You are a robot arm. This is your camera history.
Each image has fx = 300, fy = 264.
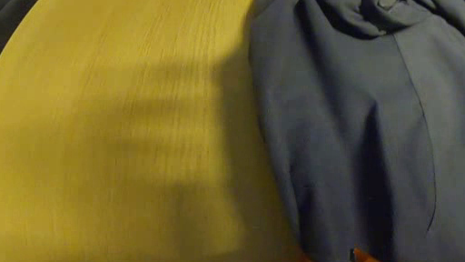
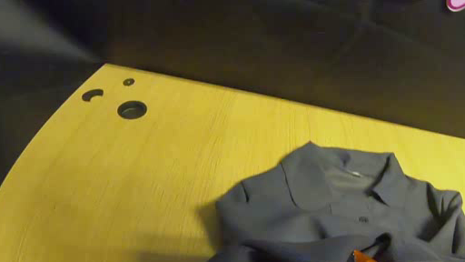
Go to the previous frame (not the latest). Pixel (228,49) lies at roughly 24.0 centimetres from the camera.
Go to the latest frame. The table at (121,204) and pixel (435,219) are 46.9 centimetres apart.
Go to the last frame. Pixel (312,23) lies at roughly 41.9 centimetres from the camera.
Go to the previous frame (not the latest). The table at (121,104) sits 23.2 centimetres from the camera.
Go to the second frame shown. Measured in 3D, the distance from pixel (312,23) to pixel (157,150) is 32.7 centimetres.
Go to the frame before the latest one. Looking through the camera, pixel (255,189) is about 18.1 centimetres away.
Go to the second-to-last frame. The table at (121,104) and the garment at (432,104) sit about 23.7 centimetres from each other.
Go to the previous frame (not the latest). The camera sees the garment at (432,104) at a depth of 16.0 centimetres.
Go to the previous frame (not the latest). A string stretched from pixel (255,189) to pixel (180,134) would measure 7.1 centimetres.
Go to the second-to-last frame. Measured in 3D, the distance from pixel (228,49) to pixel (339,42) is 9.5 centimetres.
